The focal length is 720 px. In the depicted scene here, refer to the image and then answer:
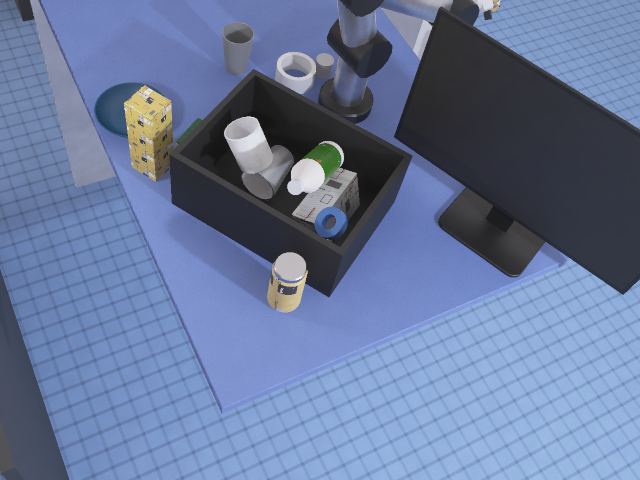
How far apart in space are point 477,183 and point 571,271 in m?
1.367

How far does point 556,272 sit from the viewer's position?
2753mm

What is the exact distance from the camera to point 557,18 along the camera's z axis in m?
3.578

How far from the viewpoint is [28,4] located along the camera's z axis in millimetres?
2995

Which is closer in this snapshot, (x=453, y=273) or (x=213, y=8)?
(x=453, y=273)

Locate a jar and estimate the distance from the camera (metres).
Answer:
(287, 282), 1.352 metres

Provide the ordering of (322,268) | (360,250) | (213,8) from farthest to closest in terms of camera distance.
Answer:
1. (213,8)
2. (360,250)
3. (322,268)

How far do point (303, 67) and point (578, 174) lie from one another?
2.484 feet

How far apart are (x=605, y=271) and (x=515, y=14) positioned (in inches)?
94.25

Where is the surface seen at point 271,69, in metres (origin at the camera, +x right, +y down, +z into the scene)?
(-0.123, -0.431, 1.816)

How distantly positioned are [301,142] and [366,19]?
314 millimetres

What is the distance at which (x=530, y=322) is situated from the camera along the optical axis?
8.590 ft

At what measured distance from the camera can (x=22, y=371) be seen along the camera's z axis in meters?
1.825

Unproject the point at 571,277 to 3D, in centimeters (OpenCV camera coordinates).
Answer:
(96.3, 14.4, 275.1)

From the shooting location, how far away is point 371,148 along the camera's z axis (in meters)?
1.536

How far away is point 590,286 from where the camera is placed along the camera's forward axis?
2741 millimetres

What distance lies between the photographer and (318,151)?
1459mm

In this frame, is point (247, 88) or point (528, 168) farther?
point (247, 88)
